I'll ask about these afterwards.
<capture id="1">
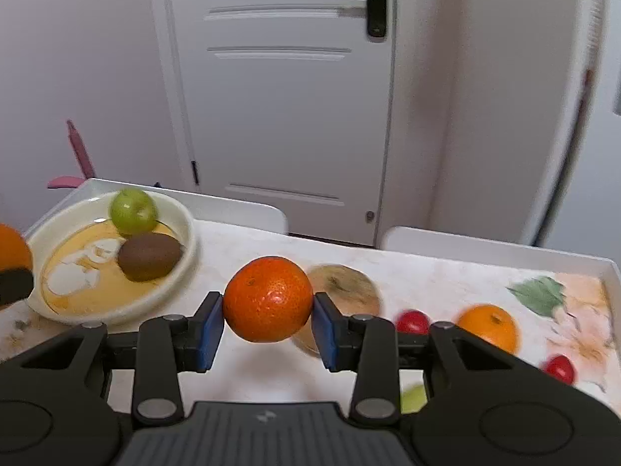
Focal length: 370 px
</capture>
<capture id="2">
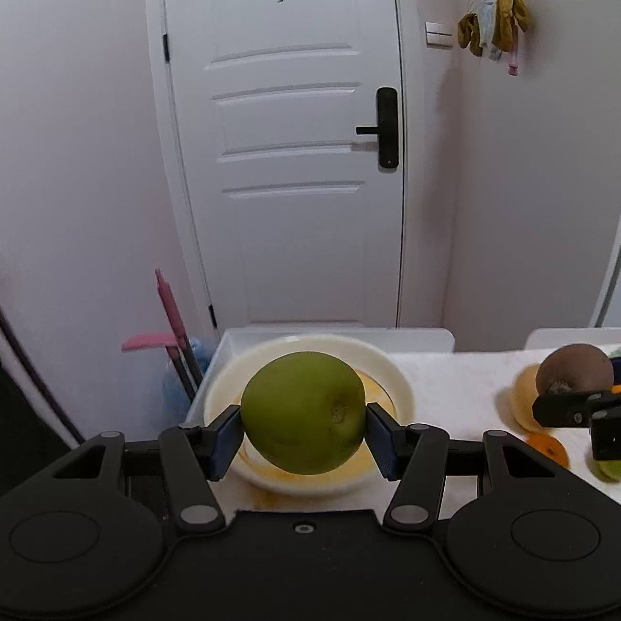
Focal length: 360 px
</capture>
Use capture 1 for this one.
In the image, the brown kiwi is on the left.
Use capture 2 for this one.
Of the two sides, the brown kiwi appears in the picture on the right.
